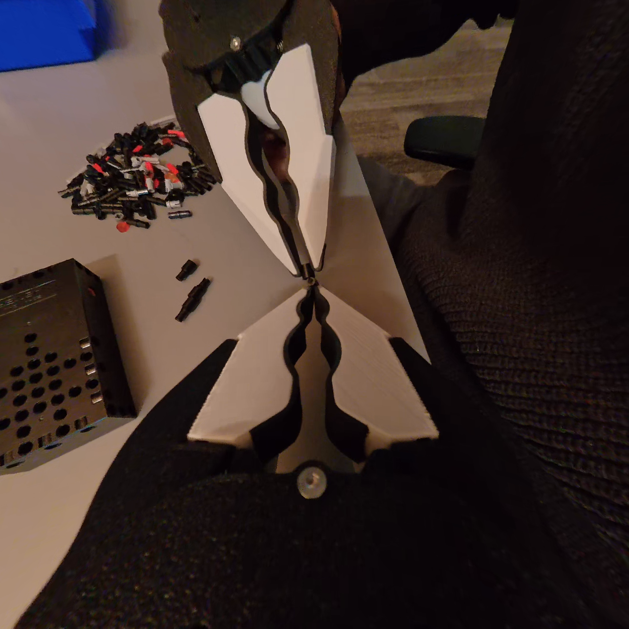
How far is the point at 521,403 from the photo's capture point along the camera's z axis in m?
0.121

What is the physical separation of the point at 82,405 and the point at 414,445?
15.6cm

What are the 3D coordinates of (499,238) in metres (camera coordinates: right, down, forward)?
(0.117, -0.048, 0.167)

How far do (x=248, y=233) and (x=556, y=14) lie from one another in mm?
198

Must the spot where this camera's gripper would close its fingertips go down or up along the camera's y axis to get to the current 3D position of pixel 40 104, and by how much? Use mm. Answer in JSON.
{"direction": "up", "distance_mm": 193}

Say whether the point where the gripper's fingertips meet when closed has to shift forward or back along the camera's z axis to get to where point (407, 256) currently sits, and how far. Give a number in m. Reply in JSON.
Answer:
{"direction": "forward", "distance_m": 0.060}

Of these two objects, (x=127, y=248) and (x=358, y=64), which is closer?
(x=127, y=248)

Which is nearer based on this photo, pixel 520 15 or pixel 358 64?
pixel 520 15

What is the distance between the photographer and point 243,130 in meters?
0.136

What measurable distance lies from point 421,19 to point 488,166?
5.82 inches

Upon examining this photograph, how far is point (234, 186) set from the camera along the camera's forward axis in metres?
0.142

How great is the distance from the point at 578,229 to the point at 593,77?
0.193 ft

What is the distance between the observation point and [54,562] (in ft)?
0.413

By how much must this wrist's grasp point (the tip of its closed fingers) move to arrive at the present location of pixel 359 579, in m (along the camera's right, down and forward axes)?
(0.007, 0.055, -0.112)

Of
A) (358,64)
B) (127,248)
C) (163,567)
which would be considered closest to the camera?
(163,567)

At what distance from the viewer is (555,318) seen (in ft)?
0.404

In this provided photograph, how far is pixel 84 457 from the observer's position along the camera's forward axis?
143 millimetres

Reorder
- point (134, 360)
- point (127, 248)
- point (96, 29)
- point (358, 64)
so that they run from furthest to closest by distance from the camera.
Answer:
point (96, 29), point (358, 64), point (127, 248), point (134, 360)

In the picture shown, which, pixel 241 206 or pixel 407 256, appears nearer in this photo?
pixel 241 206

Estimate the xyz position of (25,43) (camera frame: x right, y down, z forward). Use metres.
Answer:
(-0.289, -0.271, 0.264)

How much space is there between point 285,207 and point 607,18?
17.3 centimetres

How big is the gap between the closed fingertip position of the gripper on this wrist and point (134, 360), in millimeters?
121

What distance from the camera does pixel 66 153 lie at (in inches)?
9.24

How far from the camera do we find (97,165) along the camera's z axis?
22.4 cm

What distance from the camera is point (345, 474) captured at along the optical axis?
0.175 ft

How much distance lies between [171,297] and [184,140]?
165mm

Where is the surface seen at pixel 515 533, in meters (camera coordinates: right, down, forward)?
(0.037, 0.040, 0.049)
